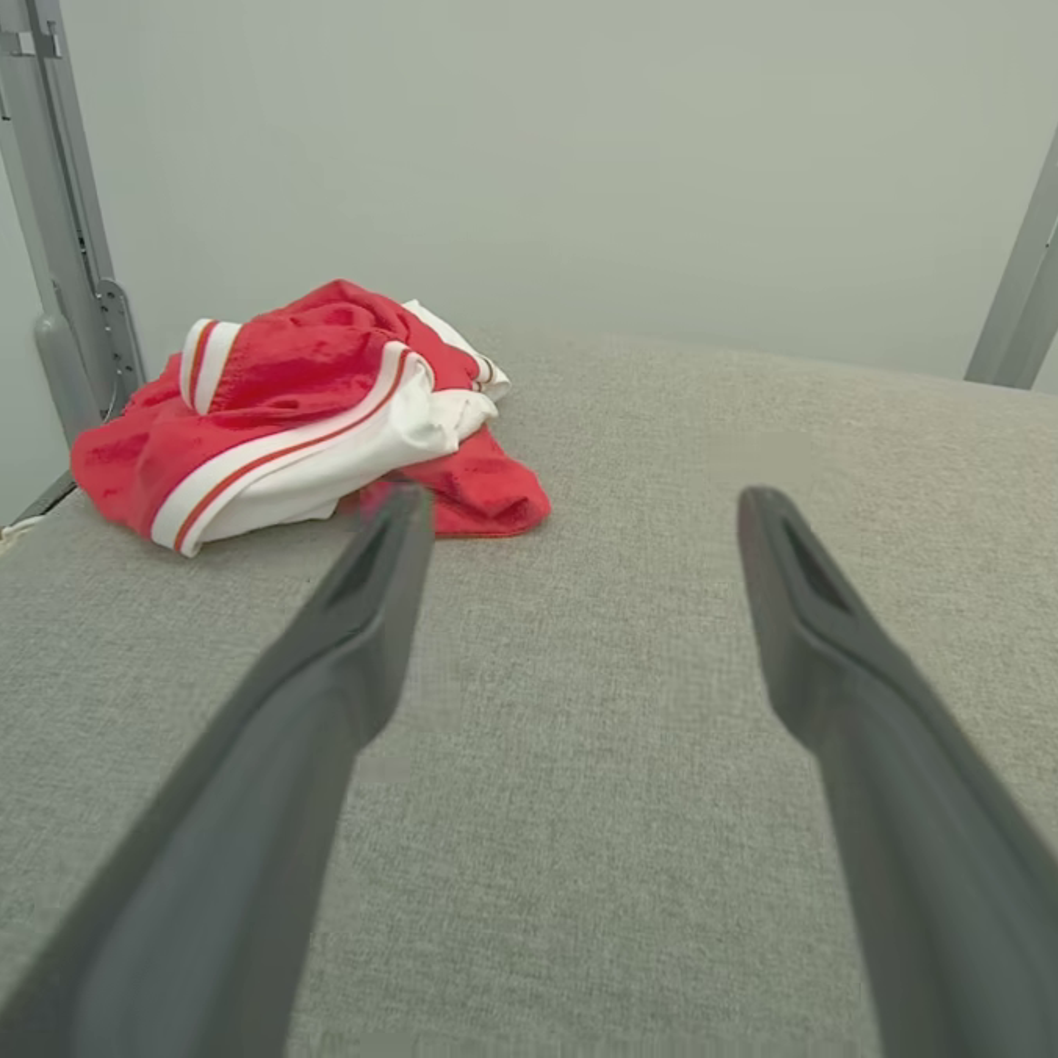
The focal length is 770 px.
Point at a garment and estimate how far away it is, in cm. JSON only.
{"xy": [296, 415], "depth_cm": 30.3}
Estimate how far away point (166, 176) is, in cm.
81.6
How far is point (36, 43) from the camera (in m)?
0.716
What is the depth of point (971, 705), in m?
0.261
